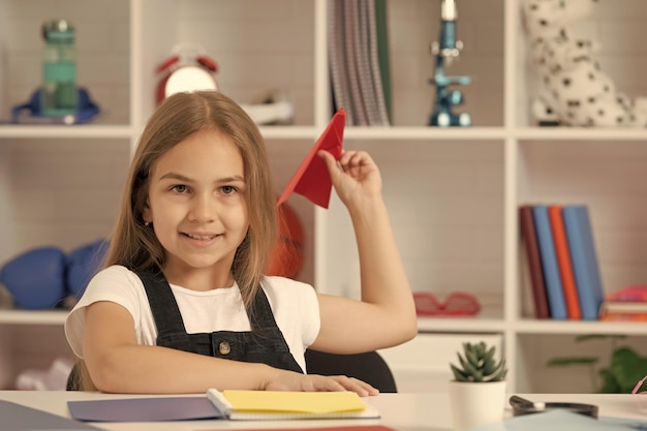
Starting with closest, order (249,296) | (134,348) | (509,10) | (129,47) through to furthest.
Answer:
(134,348) → (249,296) → (509,10) → (129,47)

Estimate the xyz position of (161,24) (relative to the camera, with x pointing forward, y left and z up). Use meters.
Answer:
(4.31, 0.45, 0.54)

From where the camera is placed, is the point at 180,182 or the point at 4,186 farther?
the point at 4,186

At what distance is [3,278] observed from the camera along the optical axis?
4160 mm

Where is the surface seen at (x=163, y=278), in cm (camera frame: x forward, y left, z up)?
(241, 25, -10)

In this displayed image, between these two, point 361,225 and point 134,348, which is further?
point 361,225

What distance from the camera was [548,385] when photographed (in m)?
4.45

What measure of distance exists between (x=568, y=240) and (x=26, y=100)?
1704 millimetres

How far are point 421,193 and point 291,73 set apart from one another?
52cm

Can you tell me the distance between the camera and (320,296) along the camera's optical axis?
8.34 feet

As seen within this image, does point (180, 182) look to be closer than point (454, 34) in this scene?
Yes

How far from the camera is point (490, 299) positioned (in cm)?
445

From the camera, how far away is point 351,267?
4478 millimetres

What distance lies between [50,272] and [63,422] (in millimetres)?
2519

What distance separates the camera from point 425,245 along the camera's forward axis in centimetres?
450

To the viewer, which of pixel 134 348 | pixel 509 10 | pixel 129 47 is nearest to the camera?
pixel 134 348

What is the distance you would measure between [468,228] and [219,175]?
2.22 meters

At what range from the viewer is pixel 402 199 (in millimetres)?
4505

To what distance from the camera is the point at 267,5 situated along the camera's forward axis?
178 inches

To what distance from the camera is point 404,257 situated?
4.50 m

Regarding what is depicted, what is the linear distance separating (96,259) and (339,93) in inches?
31.2

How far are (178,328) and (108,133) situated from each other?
185cm

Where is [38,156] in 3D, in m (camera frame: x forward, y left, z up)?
(4.68, 0.87, 0.18)
